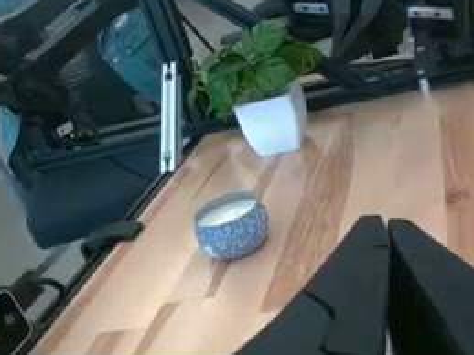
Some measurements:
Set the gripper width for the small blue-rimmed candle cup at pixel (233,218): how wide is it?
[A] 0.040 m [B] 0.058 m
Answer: [B]
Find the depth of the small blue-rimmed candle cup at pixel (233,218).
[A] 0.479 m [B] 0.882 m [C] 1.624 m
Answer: [A]
